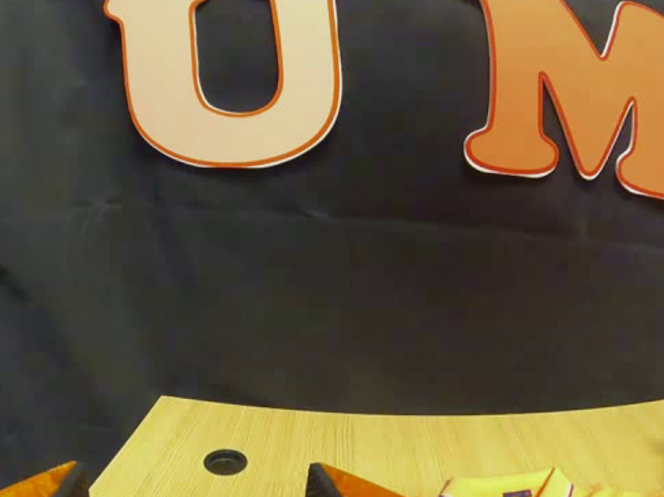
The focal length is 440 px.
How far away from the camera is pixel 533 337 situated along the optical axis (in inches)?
22.51

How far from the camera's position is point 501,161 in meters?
0.49

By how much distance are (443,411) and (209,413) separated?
1.210 feet

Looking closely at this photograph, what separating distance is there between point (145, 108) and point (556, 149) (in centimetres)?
53.1

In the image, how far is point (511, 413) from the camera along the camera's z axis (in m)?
0.62

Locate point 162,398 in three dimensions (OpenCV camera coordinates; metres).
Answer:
(-0.271, 0.285, 0.645)

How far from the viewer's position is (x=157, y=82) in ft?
1.68

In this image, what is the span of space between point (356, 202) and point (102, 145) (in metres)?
0.36

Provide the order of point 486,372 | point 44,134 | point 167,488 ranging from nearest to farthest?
point 167,488 < point 44,134 < point 486,372

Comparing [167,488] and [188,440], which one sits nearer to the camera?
[167,488]

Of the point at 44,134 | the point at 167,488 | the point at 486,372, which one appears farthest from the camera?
the point at 486,372

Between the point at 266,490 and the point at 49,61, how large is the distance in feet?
2.39

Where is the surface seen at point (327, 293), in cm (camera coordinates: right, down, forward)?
(-0.4, 6.7, 57.5)

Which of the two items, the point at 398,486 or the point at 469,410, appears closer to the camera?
the point at 398,486

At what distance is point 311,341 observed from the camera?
1.966ft

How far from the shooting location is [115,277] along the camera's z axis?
58.0 cm

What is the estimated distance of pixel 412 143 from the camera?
0.50m

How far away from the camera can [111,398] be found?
59.5 centimetres

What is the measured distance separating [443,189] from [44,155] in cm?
53.5

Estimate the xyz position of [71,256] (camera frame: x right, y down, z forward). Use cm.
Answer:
(-36.7, 0.8, 54.1)

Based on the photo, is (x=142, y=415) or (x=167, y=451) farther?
(x=142, y=415)

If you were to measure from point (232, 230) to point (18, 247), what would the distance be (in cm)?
31.0

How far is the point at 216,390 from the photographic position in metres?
0.64
